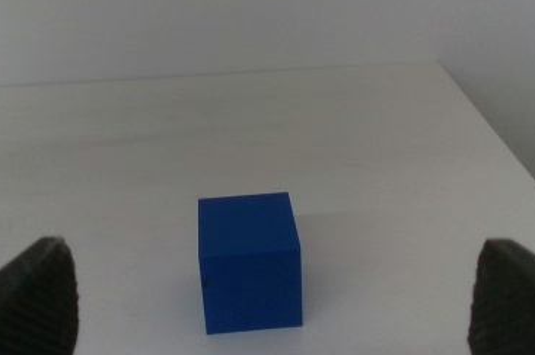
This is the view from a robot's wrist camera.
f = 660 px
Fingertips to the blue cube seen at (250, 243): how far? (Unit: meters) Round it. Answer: Distance from the claw tips to the blue cube seen at (250, 243) is estimated at 0.20 meters.
